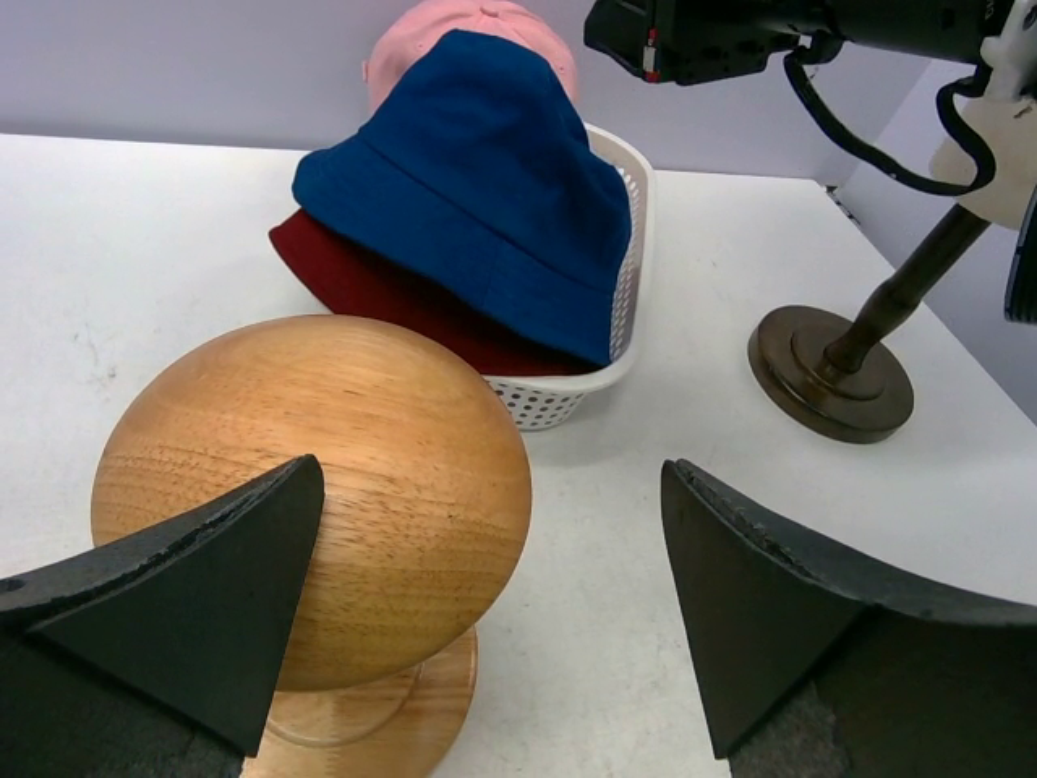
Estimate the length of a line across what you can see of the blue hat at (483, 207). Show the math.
True span ≈ 13.5 cm
Opposite edges: (442, 283), (556, 78)
Span in pixels = sqrt((556 - 442)^2 + (283 - 78)^2) = 235 px
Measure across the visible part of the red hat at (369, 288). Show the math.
True span ≈ 17.4 cm
Opposite edges: (270, 236), (532, 375)
Span in pixels = sqrt((532 - 270)^2 + (375 - 236)^2) = 297 px
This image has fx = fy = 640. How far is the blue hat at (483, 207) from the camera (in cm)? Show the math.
Distance = focal length * true span / span in pixels = 640 * 13.5 / 235 = 36.8 cm
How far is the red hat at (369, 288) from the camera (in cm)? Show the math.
Distance = focal length * true span / span in pixels = 640 * 17.4 / 297 = 37.5 cm
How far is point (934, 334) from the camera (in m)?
0.695
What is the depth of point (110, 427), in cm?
40.4
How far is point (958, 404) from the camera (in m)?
0.625
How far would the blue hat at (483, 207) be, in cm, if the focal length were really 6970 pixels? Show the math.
Distance = focal length * true span / span in pixels = 6970 * 13.5 / 235 = 400.4 cm
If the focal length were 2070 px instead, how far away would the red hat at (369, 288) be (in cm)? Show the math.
Distance = focal length * true span / span in pixels = 2070 * 17.4 / 297 = 121.3 cm
